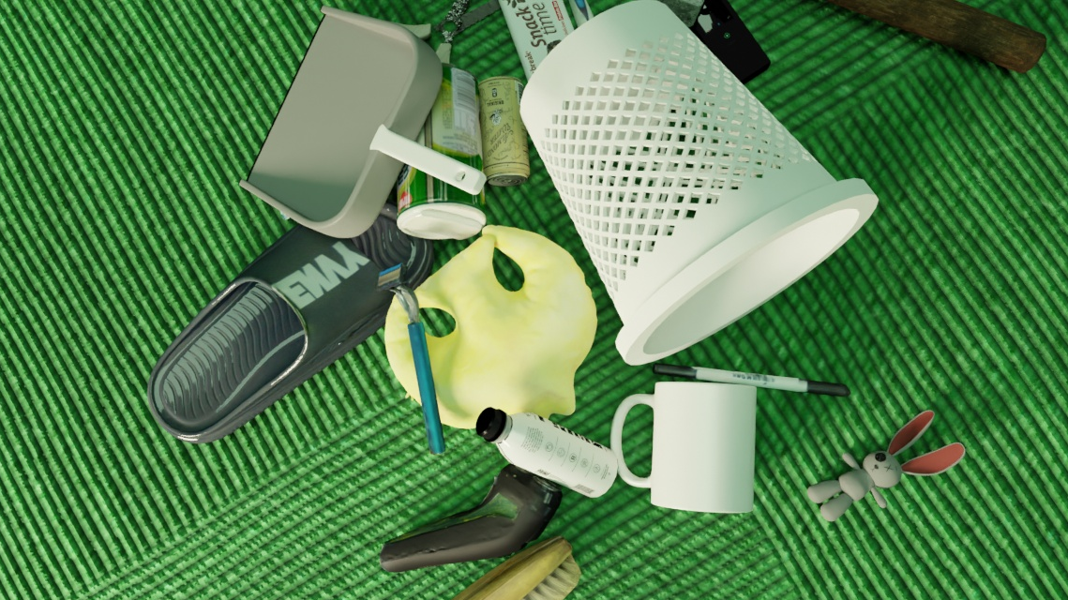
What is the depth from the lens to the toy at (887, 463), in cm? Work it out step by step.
Edges: (828, 521), (959, 443)
Real span parallel to the image plane ≈ 11.5 cm
Span in the image = sqrt((959 - 828)^2 + (521 - 443)^2) = 152 px
Focal length ≈ 860 px
Depth = focal length * real span / span in the image = 860 * 11.5 / 152 = 65.1 cm
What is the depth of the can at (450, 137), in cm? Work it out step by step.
Edges: (444, 63), (443, 239)
Real span parallel to the image plane ≈ 13.5 cm
Span in the image = sqrt((444 - 443)^2 + (239 - 63)^2) = 176 px
Depth = focal length * real span / span in the image = 860 * 13.5 / 176 = 66.0 cm
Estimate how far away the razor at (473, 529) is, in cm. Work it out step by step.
Edges: (391, 571), (540, 477)
Real span parallel to the image plane ≈ 13.7 cm
Span in the image = sqrt((540 - 391)^2 + (571 - 477)^2) = 176 px
Depth = focal length * real span / span in the image = 860 * 13.7 / 176 = 66.9 cm
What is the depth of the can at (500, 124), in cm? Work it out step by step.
Edges: (501, 76), (507, 186)
Real span parallel to the image plane ≈ 8.8 cm
Span in the image = sqrt((507 - 501)^2 + (186 - 76)^2) = 110 px
Depth = focal length * real span / span in the image = 860 * 8.8 / 110 = 68.8 cm
